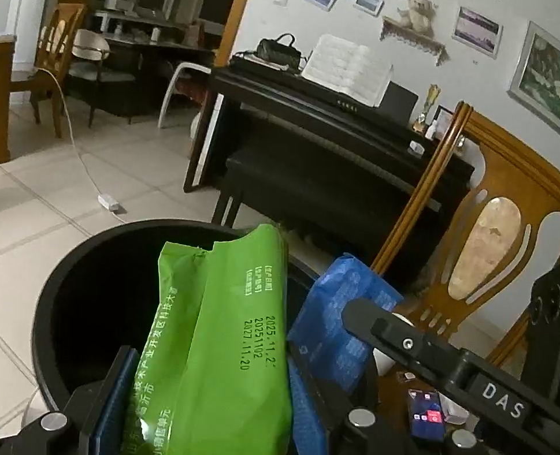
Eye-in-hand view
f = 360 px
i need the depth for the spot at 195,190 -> I'd say 2.07 m.
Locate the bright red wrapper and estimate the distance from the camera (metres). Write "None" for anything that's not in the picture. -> None
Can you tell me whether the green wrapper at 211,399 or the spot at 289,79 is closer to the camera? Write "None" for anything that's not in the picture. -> The green wrapper at 211,399 is closest.
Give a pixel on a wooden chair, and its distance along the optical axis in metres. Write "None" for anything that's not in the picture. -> 494,249, 0.65 m
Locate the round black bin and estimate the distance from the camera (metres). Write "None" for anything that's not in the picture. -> 78,295, 0.24 m
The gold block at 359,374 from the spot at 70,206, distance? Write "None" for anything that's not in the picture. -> None
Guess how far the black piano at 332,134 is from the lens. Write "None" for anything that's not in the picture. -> Maybe 1.53 m.
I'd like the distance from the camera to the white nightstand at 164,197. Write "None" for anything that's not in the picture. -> None
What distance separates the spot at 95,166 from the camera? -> 1.89 m, roughly.
